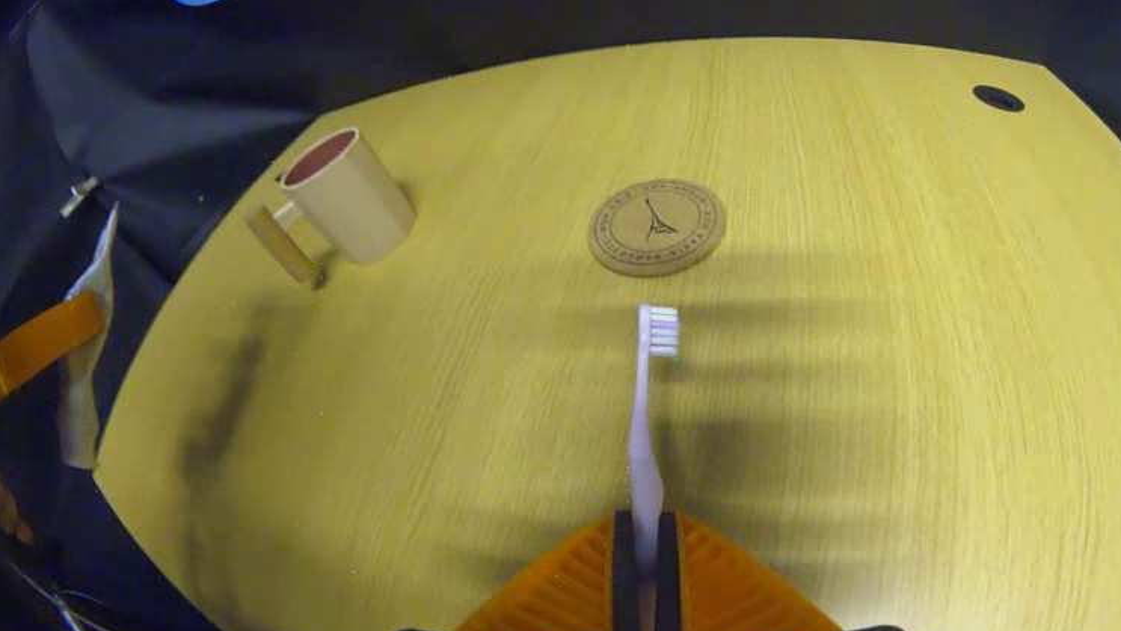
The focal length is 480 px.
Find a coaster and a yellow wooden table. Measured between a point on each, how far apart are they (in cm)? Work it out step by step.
Coaster: at (657, 227), depth ≈ 33.0 cm
Yellow wooden table: at (942, 358), depth ≈ 23.0 cm
Difference in the image plane ≈ 18.4 cm
Depth difference = 33.0 - 23.0 = 10.0 cm
Distance = sqrt(difference in the image plane^2 + depth difference^2) = sqrt(18.4^2 + 10.0^2) = 20.9 cm
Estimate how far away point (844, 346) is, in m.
0.251
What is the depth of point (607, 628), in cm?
8.1
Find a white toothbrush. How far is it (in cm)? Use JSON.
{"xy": [646, 483], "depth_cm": 14.8}
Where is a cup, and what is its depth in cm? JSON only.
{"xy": [347, 195], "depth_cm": 31.4}
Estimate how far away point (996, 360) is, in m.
0.219
